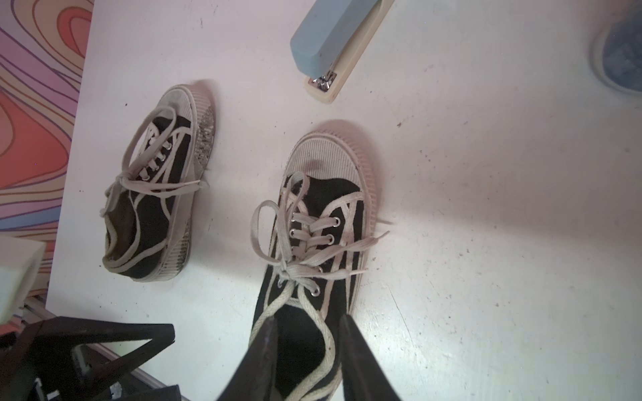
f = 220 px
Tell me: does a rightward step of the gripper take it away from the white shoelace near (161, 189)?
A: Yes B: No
A
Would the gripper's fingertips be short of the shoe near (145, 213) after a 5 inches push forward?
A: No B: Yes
B
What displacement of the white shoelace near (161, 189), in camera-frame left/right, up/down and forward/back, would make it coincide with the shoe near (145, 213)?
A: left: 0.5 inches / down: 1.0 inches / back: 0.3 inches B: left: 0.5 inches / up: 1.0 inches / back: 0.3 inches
A
